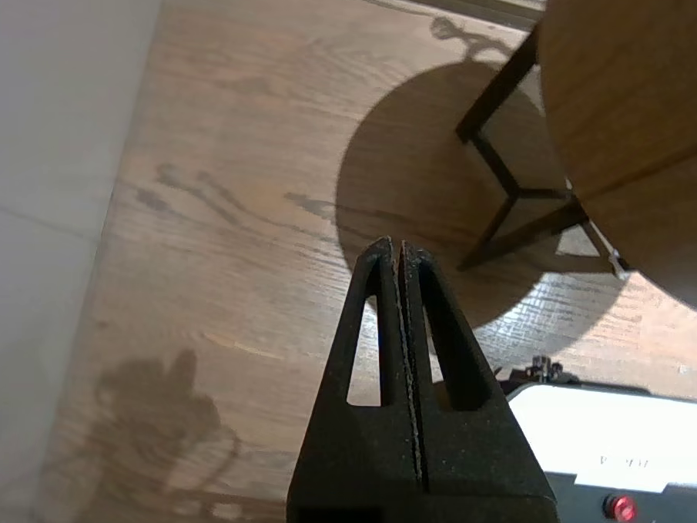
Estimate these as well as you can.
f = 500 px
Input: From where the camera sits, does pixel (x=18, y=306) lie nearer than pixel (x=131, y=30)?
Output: yes
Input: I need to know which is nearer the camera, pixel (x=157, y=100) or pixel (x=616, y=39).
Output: pixel (x=616, y=39)
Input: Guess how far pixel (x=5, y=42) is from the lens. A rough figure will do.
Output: approx. 54 centimeters
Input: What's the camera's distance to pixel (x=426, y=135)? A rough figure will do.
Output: approx. 91 centimeters
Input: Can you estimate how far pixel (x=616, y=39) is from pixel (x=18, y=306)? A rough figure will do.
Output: approx. 70 centimeters
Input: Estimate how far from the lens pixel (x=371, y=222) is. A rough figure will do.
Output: approx. 87 centimeters
